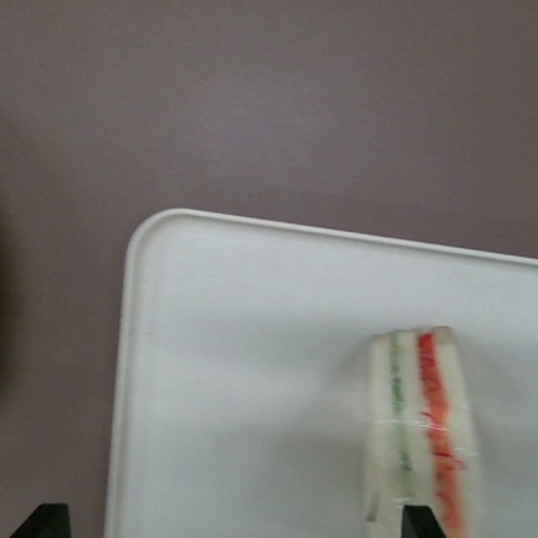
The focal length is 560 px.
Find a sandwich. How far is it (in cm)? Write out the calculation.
Pixel: (424, 441)
Opposite edges: (363, 453), (476, 453)
Span in pixels = 476 - 363 = 113 px
True span ≈ 6.0 cm
Depth = focal length * true span / span in pixels = 560 * 6.0 / 113 = 29.7 cm
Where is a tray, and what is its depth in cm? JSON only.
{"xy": [248, 383], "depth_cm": 35.8}
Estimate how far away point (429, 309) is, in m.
0.338
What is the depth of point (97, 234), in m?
0.348
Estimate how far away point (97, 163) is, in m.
0.340
